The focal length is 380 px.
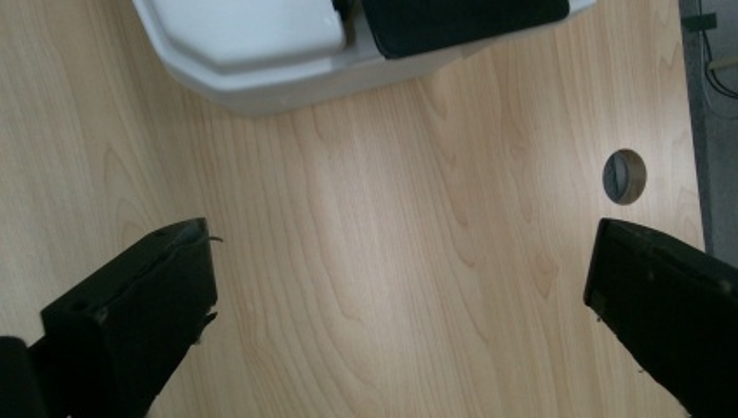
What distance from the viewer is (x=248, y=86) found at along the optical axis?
0.120 metres

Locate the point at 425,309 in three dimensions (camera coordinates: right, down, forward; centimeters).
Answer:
(4.4, 7.6, 28.8)

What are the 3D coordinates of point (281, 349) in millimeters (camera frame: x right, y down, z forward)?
(-60, 97, 260)

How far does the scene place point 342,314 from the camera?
0.270 metres

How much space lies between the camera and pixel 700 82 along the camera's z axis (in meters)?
1.162

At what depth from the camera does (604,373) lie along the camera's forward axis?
339 mm

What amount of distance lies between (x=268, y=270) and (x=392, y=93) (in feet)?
0.495

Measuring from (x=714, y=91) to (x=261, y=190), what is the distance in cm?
152.5

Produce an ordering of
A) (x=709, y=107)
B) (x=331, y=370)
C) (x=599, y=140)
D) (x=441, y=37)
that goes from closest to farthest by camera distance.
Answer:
(x=441, y=37) → (x=331, y=370) → (x=599, y=140) → (x=709, y=107)

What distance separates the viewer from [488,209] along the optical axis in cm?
29.7

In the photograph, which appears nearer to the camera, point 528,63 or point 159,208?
point 159,208

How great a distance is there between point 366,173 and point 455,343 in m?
0.151

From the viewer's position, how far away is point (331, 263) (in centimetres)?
26.6

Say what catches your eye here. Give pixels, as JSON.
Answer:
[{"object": "black latch", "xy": [462, 21]}]

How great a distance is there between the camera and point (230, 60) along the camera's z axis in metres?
0.110

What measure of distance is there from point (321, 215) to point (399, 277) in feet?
0.246

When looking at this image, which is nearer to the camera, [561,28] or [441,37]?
[441,37]

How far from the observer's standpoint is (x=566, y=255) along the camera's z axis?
319mm
